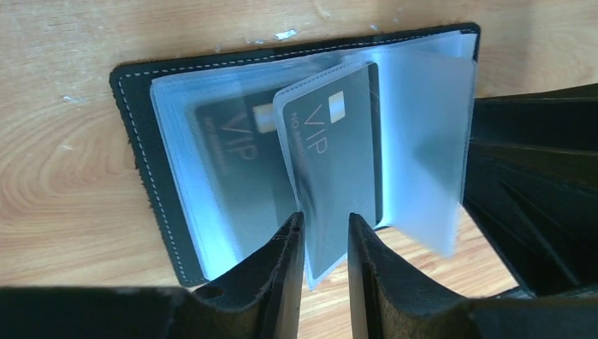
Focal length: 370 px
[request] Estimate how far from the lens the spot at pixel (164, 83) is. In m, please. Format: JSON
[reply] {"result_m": 0.137}
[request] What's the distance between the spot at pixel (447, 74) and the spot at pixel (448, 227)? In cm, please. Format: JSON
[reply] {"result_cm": 7.2}
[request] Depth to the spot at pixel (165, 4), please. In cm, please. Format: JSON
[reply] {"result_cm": 13.0}
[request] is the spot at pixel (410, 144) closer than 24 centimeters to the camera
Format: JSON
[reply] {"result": true}
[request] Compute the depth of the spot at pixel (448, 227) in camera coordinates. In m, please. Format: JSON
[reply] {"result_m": 0.167}
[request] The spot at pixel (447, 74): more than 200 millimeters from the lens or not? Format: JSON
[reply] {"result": false}
